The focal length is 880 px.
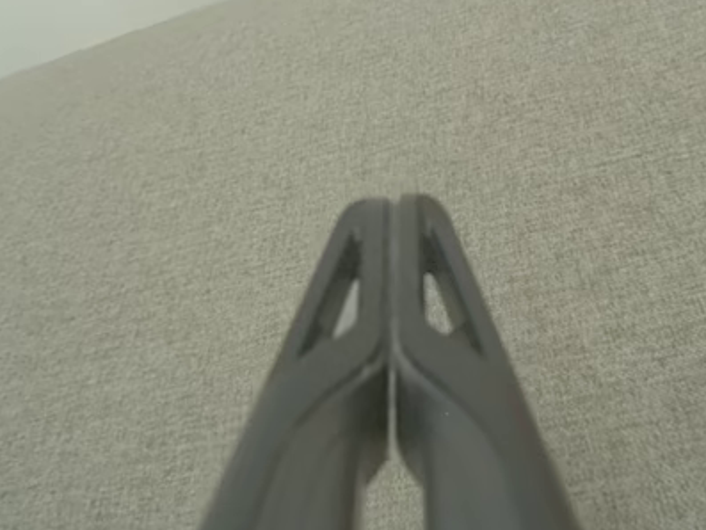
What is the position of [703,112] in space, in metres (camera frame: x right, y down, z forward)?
(0.098, -0.043, 0.235)

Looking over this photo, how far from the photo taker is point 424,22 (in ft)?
1.108

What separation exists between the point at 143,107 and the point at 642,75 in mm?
212

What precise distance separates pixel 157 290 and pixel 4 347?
52 millimetres

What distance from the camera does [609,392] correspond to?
0.622 ft

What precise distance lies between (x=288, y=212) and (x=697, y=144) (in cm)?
12.3

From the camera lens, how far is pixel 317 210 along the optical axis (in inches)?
10.59

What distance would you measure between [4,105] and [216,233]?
217 mm

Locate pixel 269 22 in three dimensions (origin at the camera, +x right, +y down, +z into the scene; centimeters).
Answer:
(-3.8, -11.3, 40.3)

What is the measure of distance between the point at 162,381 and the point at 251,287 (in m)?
0.036

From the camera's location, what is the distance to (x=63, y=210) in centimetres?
32.8

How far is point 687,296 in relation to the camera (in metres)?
0.197

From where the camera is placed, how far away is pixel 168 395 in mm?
240

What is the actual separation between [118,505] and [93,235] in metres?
0.116

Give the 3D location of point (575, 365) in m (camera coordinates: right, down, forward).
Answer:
(0.050, 0.022, 0.197)

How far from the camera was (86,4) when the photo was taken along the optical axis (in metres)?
0.676

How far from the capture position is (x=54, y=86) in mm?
437

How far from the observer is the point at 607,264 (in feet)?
0.697
